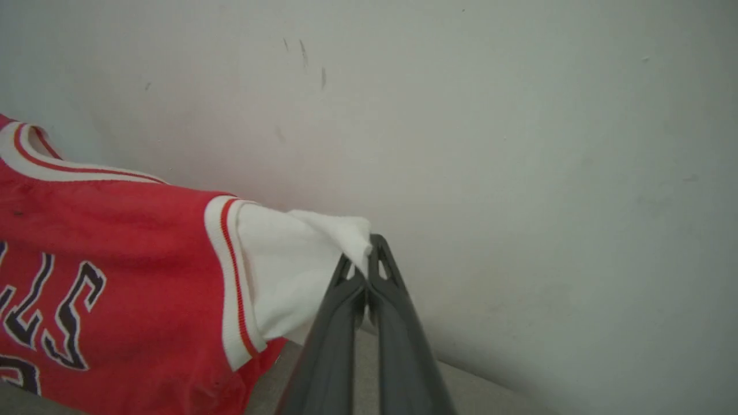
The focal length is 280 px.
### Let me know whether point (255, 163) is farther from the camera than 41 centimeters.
No.

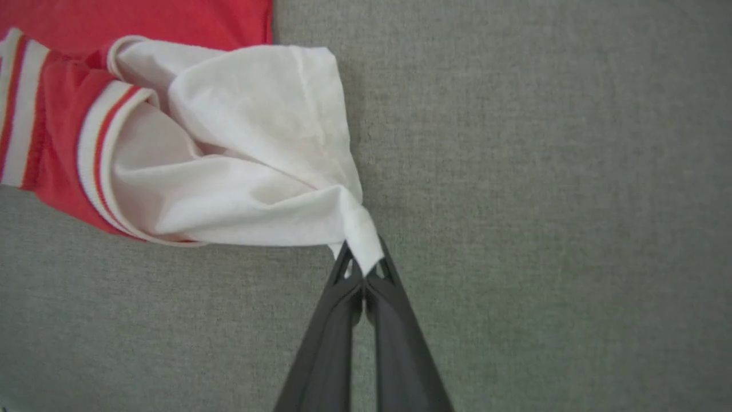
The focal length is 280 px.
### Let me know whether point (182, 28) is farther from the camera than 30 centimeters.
No.

